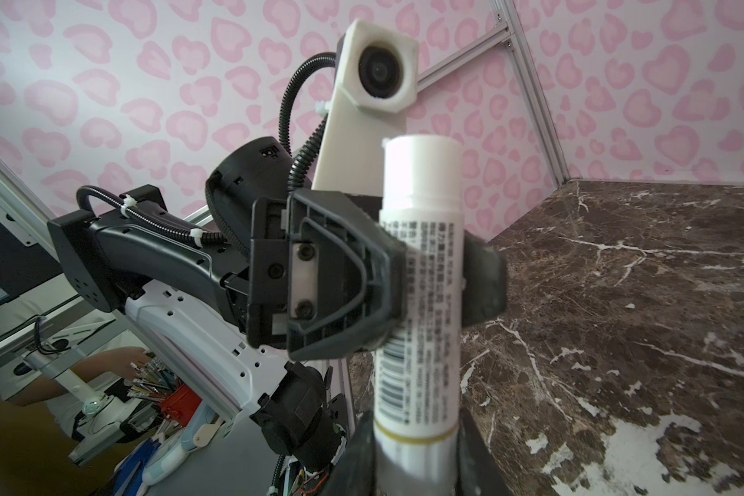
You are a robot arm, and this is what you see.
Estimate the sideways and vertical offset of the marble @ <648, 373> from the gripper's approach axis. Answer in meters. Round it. right 0.26 m and down 0.18 m
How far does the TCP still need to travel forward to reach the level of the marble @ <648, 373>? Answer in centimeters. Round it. 16 cm
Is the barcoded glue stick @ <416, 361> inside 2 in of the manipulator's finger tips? yep
